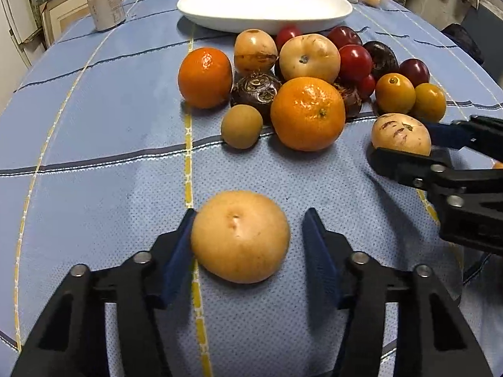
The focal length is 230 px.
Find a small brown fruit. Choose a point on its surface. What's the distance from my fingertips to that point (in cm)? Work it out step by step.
Where the fingertips would meet: at (252, 214), depth ~ 13.1 cm
Small brown fruit: at (242, 125), depth ~ 14.2 cm
Ahead = object depth - fingertip depth = 14.2 - 13.1 = 1.1 cm
Right of the fingertips ~ -0.6 cm
Down from the fingertips ~ -5.3 cm
Total distance = sqrt(ahead**2 + right**2 + down**2) = sqrt(1.1**2 + (-0.6)**2 + (-5.3)**2) = 5.4 cm
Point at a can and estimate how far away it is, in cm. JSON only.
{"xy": [105, 7], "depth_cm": 28.7}
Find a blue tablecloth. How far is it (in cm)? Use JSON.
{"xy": [102, 132], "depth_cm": 16.8}
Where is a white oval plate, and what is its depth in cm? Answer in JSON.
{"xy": [264, 5], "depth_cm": 32.4}
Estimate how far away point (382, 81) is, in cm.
16.3
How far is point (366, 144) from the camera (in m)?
0.160
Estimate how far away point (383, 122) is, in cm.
13.6
